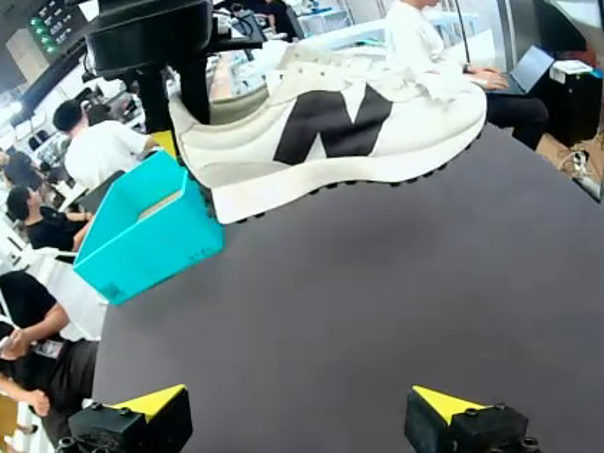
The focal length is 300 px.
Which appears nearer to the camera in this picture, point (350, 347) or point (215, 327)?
point (350, 347)

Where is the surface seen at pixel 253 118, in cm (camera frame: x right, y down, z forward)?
(-3.6, -8.3, 21.8)

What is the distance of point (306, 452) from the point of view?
258 mm

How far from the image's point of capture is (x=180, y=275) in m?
0.55

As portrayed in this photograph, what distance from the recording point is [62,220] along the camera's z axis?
167.0cm

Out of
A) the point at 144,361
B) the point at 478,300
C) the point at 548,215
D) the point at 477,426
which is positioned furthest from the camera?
the point at 144,361

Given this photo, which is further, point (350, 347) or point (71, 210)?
point (71, 210)

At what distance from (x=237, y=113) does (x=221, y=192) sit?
0.07m

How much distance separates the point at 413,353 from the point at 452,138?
230 mm

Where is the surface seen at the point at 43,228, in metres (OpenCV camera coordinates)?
(-1.677, -0.074, 1.457)

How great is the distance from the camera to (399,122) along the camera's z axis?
8.79 inches

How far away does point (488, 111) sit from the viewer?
1.06 meters

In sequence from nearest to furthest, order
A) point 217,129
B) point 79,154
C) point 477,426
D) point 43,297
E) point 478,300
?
point 477,426
point 217,129
point 478,300
point 43,297
point 79,154

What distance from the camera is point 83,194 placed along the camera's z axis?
1.93 meters

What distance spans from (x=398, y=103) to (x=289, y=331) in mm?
302

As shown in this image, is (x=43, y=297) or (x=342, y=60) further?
(x=43, y=297)

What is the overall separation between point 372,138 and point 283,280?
28.3 centimetres

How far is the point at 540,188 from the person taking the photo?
40.1cm

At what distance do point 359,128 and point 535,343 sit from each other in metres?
0.30

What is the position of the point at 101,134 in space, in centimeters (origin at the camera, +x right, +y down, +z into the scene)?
(-108.0, -55.5, 134.9)

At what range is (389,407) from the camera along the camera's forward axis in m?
0.27

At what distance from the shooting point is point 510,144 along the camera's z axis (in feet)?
1.66

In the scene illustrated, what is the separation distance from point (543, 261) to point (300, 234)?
38.4 centimetres
